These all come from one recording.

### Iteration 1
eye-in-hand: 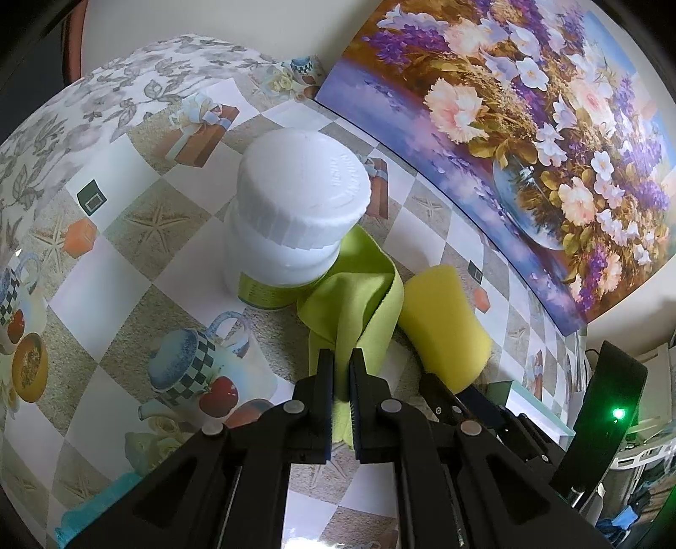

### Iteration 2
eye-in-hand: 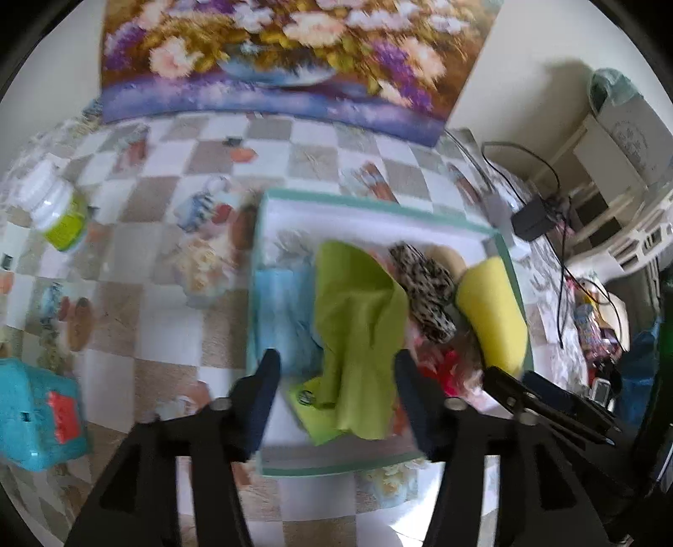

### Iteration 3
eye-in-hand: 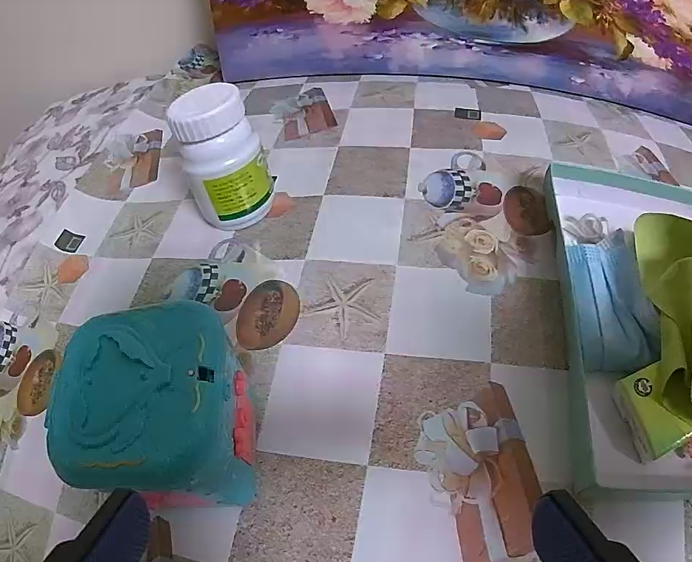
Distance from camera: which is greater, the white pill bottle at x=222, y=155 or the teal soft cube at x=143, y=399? white pill bottle
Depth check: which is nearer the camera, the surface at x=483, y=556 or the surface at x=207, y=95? surface at x=483, y=556
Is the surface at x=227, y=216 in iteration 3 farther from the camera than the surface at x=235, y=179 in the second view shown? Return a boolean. true
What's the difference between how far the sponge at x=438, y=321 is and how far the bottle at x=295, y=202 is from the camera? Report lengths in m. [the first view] 0.103
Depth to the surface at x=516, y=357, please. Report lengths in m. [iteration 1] 0.256
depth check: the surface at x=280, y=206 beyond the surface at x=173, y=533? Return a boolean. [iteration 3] true
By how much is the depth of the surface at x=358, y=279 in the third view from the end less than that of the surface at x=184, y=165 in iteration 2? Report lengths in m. 0.114
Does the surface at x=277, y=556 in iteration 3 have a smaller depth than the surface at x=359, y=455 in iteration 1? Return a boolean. false
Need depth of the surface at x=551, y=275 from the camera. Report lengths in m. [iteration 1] 0.302
